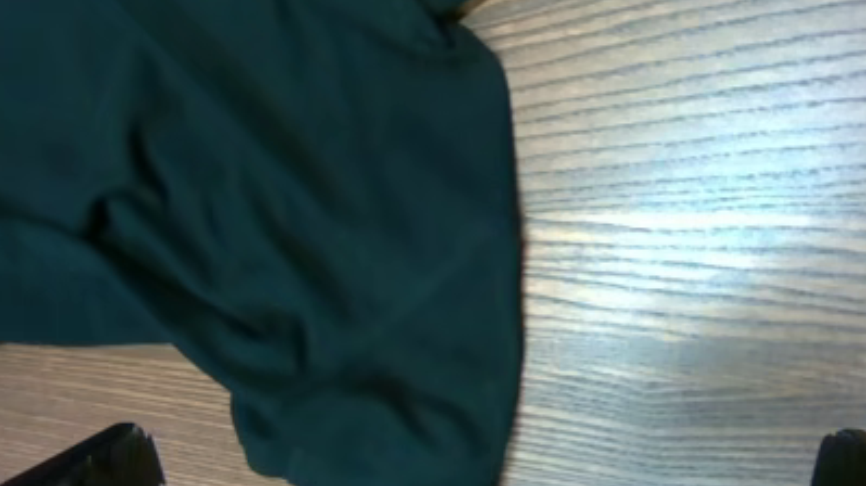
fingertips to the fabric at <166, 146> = 14 inches
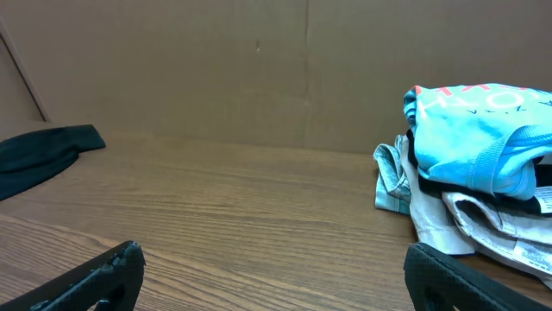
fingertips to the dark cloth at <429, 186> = 12 inches
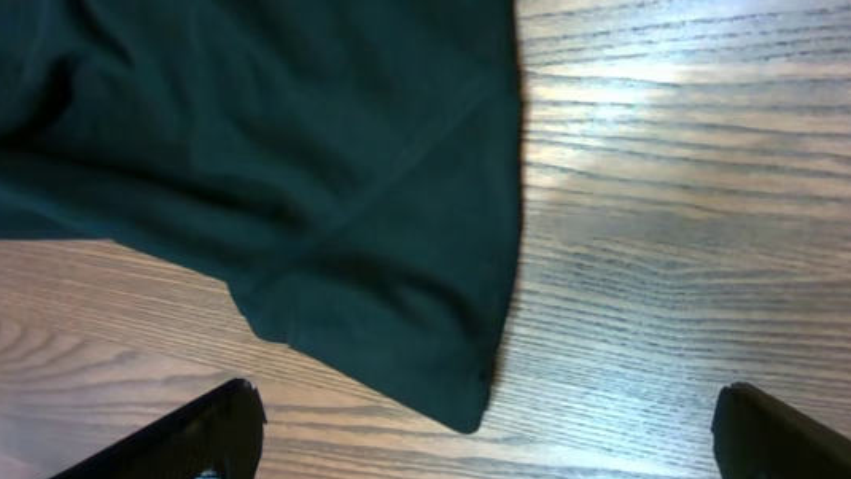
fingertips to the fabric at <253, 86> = 8 inches
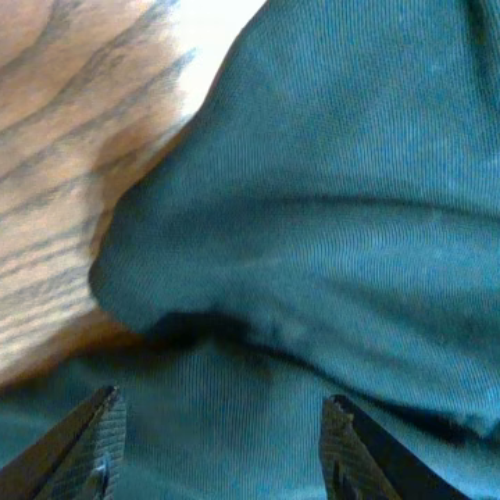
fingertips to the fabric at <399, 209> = 3 inches
